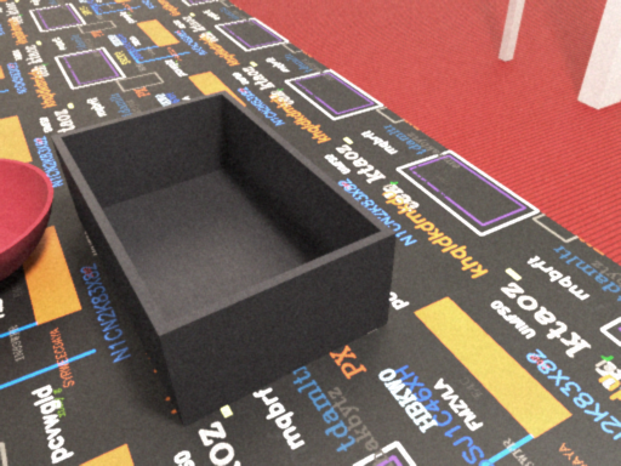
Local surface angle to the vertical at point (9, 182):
28 degrees
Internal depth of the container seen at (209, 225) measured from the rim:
6 cm
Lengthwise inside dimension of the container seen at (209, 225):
20 cm
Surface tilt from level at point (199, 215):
0 degrees
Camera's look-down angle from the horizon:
39 degrees
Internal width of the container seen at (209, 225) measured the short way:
12 cm
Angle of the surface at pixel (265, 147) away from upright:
0 degrees
